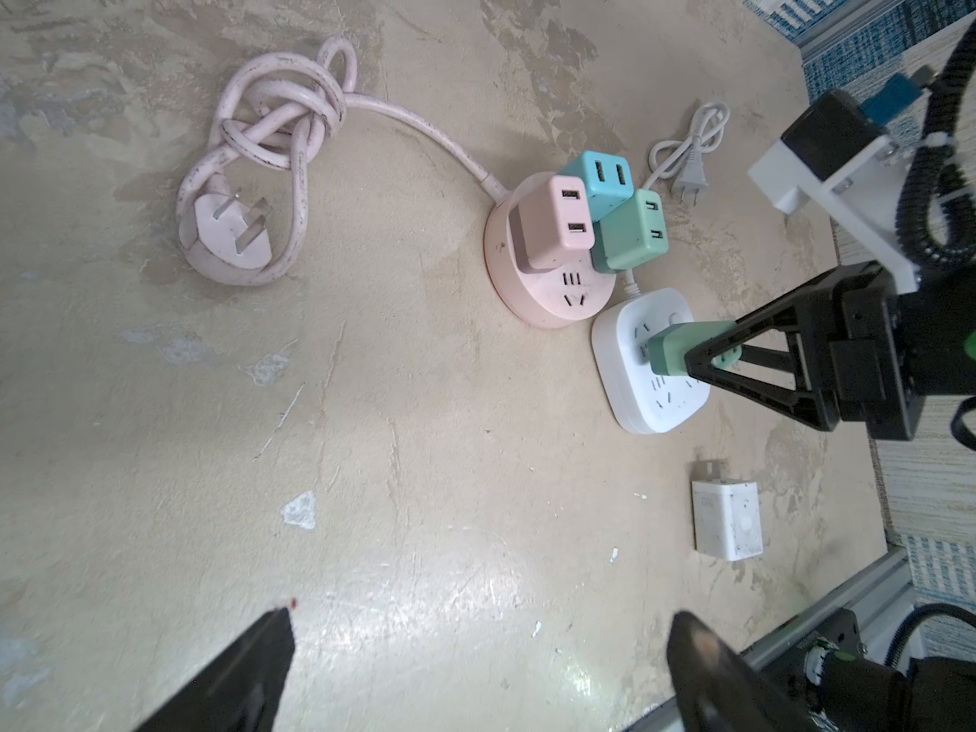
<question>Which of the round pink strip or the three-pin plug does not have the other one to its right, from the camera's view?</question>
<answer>The round pink strip.</answer>
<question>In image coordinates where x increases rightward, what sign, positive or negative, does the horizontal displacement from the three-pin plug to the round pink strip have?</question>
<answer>Positive.</answer>
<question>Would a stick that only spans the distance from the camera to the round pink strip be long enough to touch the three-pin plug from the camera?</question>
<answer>Yes.</answer>
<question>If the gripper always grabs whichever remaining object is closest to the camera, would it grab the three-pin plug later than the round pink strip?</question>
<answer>No.</answer>
